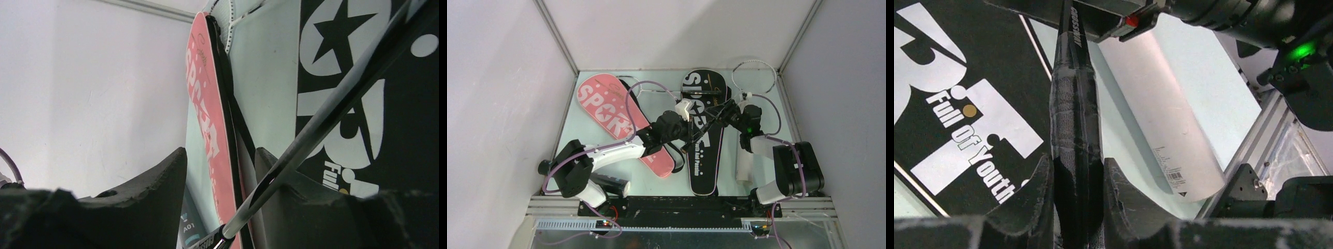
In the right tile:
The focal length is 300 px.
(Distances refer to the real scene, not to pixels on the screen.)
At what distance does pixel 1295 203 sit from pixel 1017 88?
32.1 centimetres

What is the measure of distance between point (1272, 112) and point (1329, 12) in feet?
1.446

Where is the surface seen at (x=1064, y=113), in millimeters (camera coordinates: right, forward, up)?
(-22, 132, 5)

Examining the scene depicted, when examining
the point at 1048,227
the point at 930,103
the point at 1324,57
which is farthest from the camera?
the point at 930,103

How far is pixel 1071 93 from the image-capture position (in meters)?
0.134

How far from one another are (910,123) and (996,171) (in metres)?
0.080

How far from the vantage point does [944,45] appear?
0.264m

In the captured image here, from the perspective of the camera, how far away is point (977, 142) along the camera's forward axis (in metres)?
0.261

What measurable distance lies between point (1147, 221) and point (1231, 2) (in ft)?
0.524

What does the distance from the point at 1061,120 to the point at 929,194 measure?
0.170 meters

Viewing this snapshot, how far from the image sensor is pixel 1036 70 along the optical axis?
30.8 centimetres

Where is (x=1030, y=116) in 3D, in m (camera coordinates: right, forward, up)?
(-0.082, 0.291, 0.008)

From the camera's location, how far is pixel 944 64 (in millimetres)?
261

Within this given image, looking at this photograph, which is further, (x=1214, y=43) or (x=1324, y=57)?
(x=1214, y=43)

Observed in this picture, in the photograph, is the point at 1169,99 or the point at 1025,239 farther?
the point at 1169,99

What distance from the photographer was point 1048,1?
7.51 inches

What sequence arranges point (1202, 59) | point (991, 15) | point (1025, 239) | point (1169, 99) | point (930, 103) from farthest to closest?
point (1202, 59) > point (1169, 99) > point (991, 15) > point (930, 103) > point (1025, 239)

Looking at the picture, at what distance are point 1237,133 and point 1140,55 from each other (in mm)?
266

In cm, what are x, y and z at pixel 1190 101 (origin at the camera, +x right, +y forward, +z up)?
(11.4, 46.4, 3.5)

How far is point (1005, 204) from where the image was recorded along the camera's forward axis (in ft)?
0.284

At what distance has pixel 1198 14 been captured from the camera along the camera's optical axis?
0.194 m

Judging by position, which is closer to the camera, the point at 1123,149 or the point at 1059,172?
the point at 1059,172

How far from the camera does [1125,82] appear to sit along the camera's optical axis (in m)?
0.355
